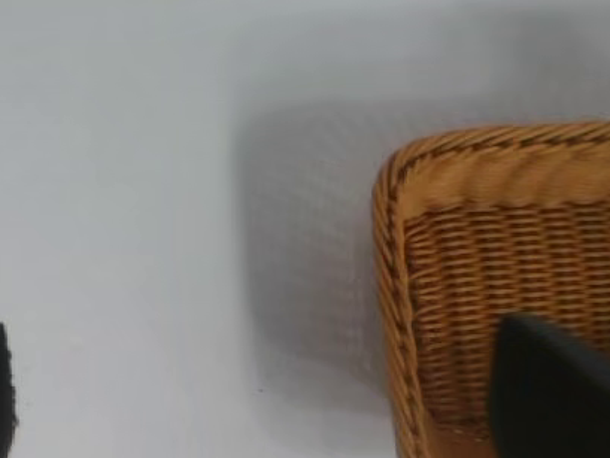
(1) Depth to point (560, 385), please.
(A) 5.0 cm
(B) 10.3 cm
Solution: (B) 10.3 cm
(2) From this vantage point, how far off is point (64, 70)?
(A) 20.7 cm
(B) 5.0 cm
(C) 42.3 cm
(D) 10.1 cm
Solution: (C) 42.3 cm
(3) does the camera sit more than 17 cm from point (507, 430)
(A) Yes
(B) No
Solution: (B) No
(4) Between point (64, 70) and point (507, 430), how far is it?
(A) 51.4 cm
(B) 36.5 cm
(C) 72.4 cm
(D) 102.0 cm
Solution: (B) 36.5 cm
